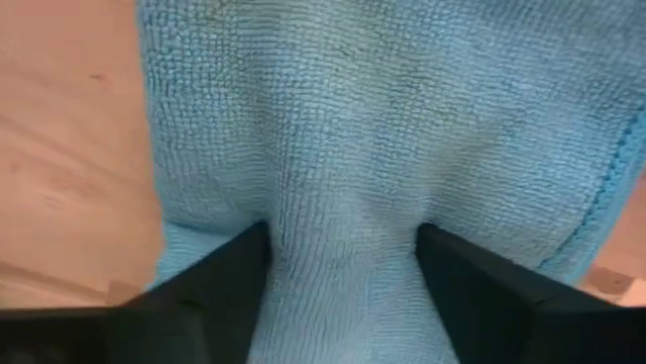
<question>Need the vertical delta between the gripper's pointing axis and the blue towel @ column 383, row 132 in gripper coordinates. Reply in plain English.</question>
<answer>In the tool frame, the up-or-down offset from the tool line to the blue towel @ column 383, row 132 is 3.8 cm up.</answer>
<question>Tell me how far into the scene the blue towel @ column 383, row 132 sits, measured from the camera. Reply in plain English.</question>
<answer>Along the camera's viewing axis, the blue towel @ column 383, row 132 is 8.7 cm out.</answer>
<question>From the jaws, how far left or right is the blue towel @ column 383, row 132? Reply in plain English.</question>
<answer>To line the gripper up with the blue towel @ column 383, row 132, it needs to move 0.6 cm right.</answer>
